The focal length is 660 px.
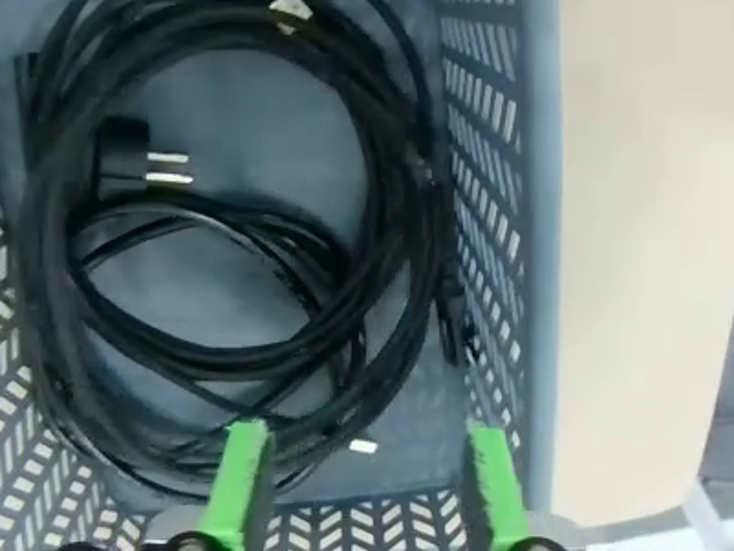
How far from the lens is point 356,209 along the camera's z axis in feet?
0.918

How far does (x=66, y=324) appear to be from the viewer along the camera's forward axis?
0.243 metres

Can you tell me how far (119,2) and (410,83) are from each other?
0.385ft

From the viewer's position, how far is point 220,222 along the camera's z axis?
0.848 ft

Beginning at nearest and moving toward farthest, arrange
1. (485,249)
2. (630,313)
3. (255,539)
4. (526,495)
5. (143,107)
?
(255,539), (526,495), (485,249), (143,107), (630,313)

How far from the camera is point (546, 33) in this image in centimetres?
13.7

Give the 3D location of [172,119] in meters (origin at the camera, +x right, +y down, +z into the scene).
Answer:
(-0.080, -0.064, 0.262)

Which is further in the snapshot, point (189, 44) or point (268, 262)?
point (268, 262)

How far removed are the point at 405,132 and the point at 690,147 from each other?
0.440ft

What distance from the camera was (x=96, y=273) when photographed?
0.944ft

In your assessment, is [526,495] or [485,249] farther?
[485,249]

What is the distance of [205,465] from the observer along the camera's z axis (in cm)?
30.0

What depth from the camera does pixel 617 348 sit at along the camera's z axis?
1.043 feet

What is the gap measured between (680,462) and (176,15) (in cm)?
35.2

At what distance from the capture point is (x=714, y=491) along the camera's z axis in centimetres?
151.5

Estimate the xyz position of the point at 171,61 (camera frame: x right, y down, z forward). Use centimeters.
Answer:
(-7.1, -7.7, 22.6)

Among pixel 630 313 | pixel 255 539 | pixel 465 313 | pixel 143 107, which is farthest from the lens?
pixel 630 313

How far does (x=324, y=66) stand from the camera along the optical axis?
9.29 inches

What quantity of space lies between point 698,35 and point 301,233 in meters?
0.193

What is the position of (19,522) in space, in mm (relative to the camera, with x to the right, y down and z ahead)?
(-154, 107, 252)

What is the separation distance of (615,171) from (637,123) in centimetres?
2.4

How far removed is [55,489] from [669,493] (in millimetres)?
346
